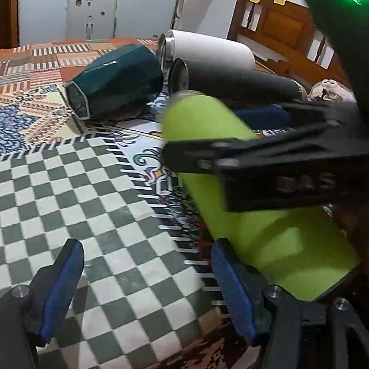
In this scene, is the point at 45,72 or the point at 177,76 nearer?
the point at 177,76

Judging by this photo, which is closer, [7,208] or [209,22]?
[7,208]

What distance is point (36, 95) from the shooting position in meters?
0.259

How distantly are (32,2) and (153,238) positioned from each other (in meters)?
2.153

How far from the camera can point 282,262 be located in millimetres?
102

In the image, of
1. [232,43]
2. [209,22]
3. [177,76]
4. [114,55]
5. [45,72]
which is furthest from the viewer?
[209,22]

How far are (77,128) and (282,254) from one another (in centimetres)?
21.0

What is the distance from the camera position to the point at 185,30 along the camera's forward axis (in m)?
2.032

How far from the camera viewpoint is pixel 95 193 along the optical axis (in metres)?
0.168

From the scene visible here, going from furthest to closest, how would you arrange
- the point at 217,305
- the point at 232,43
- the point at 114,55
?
the point at 232,43 > the point at 114,55 > the point at 217,305

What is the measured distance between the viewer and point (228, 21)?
62.50 inches

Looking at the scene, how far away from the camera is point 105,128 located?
23.1cm

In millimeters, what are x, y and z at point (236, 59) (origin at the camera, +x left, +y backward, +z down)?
(-78, -307, -172)

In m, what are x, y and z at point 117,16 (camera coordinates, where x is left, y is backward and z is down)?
(0.534, -1.728, -1.487)

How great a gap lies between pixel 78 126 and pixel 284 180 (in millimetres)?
208

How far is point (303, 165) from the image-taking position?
8.1 cm

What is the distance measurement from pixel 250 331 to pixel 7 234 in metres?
0.148

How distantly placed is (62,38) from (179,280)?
2.202m

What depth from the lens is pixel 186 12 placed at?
1.929m

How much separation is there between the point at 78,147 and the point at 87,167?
0.097ft

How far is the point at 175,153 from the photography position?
137mm

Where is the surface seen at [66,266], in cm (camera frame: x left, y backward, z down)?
(4.7, -8.8, 3.4)

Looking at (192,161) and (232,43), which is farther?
(232,43)
